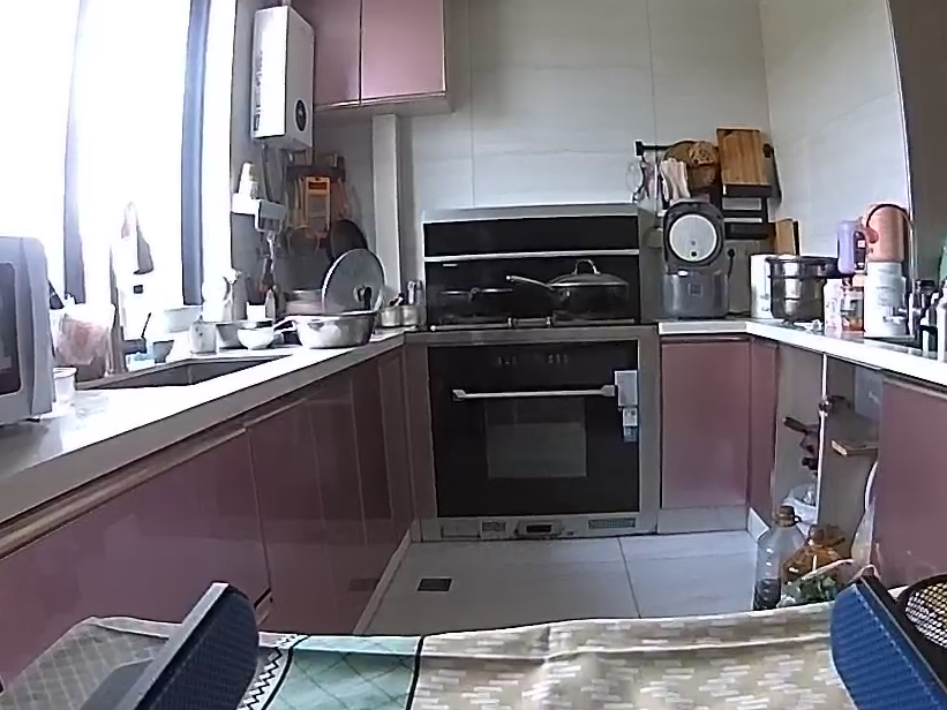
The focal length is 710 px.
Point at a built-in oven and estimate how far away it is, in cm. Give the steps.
Position in the image: (542, 418)
Opposite edges: (431, 433), (658, 431)
Apparent size = sqrt((658 - 431)^2 + (433 - 431)^2) = 227 px
Physical size: about 82.4 cm
Distance = focal length * physical size / apparent size = 710 * 82.4 / 227 = 257.7 cm
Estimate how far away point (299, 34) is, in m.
2.453
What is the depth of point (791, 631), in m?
0.428
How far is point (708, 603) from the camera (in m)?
2.045
